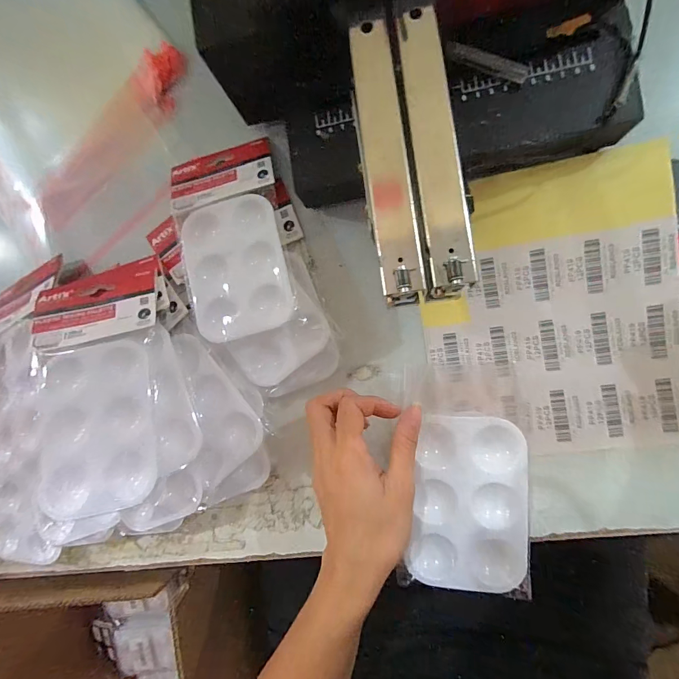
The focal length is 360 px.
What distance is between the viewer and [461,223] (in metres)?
0.207

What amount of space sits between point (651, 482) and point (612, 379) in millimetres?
87

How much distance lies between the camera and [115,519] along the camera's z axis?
31.2cm

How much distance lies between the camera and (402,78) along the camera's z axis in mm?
221

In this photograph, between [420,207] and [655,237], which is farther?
[655,237]

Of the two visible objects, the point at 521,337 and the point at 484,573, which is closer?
the point at 484,573

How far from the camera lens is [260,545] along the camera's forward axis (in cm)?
34.2

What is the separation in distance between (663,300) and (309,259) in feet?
0.967

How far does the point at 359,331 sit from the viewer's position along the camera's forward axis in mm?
330

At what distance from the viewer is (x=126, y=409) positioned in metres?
0.274

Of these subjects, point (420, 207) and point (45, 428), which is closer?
point (420, 207)

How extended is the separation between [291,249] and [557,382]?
25.9 cm

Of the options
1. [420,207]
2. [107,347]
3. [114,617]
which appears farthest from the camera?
[114,617]

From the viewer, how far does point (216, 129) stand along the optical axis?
370 millimetres

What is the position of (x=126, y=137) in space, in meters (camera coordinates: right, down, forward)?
(-0.212, -0.201, 0.354)

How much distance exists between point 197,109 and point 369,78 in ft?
0.734

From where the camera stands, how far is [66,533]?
31.2 cm

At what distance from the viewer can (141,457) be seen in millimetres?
265

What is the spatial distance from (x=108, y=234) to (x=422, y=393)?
0.354 meters

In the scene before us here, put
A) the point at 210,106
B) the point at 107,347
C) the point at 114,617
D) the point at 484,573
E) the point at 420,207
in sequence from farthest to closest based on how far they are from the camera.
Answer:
1. the point at 114,617
2. the point at 210,106
3. the point at 107,347
4. the point at 484,573
5. the point at 420,207

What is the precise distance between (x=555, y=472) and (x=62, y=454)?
0.395 metres

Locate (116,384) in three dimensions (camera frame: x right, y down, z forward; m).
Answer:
(-0.175, 0.035, 0.280)

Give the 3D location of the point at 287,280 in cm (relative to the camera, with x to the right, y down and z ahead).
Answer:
(-4.3, -4.9, 29.6)
